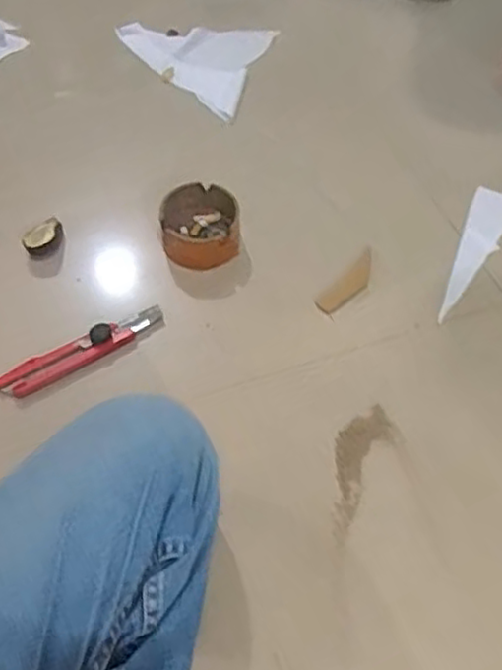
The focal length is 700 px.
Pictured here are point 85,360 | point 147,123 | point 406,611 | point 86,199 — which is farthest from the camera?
point 147,123

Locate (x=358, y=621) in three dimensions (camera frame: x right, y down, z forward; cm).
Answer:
(7.9, 21.4, 56.5)

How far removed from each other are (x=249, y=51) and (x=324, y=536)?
0.647 meters

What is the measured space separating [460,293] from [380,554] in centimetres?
27.4

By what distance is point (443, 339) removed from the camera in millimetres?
694

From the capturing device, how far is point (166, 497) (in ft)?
1.562

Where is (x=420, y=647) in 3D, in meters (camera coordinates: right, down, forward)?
(0.122, 0.227, 0.557)

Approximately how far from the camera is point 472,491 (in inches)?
24.41

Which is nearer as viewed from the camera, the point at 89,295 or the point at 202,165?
the point at 89,295

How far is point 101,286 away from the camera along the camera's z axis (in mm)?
702

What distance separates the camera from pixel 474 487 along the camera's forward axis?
62.2 centimetres

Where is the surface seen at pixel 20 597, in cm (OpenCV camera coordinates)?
(-13.9, 15.6, 42.3)

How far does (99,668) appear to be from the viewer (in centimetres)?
43.0

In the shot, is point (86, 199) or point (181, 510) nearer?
point (181, 510)

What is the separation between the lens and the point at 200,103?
34.92 inches

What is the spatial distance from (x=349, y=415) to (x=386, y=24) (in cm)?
61.9

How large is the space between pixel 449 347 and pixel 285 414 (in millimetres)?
175

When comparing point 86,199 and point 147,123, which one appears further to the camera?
point 147,123

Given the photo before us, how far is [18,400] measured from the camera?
0.640 metres

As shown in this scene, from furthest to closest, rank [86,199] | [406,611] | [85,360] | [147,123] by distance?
[147,123] → [86,199] → [85,360] → [406,611]

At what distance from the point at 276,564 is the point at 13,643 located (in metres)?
0.229

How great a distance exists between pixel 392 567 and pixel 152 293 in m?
0.325

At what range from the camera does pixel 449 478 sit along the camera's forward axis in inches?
24.62
